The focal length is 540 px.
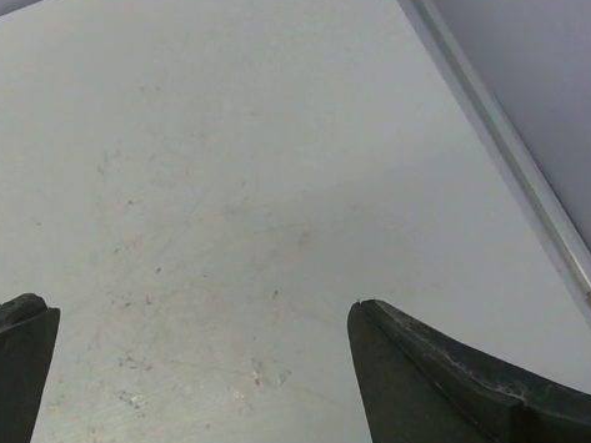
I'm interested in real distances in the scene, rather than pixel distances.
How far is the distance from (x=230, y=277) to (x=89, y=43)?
0.312 meters

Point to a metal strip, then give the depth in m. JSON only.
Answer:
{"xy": [547, 219], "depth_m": 0.498}

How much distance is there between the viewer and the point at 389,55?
555mm

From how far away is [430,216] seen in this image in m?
0.492

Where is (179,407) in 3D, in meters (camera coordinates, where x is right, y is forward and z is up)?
(-0.095, 0.432, -0.153)

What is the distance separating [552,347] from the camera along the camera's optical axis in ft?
1.482

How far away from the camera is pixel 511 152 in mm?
523

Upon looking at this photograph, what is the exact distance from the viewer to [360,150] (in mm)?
517

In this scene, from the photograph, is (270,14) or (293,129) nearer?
(293,129)

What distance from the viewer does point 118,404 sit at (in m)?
0.432

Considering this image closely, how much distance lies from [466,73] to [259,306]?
30.4 cm

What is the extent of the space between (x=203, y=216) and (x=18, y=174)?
19.9 cm

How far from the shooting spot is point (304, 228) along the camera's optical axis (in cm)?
48.9

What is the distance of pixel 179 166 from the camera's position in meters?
0.513

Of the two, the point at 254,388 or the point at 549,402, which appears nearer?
the point at 549,402

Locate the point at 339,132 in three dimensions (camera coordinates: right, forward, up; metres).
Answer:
(0.039, 0.524, 0.083)

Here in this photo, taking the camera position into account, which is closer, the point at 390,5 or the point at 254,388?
the point at 254,388

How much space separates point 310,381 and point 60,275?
243 mm
